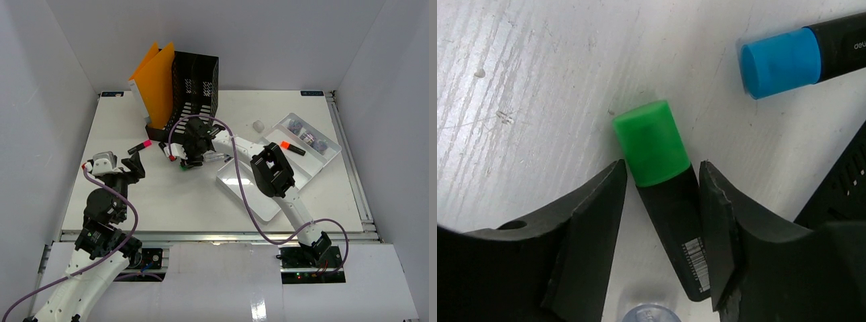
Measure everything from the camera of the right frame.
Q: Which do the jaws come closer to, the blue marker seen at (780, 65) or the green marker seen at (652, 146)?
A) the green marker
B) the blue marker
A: A) the green marker
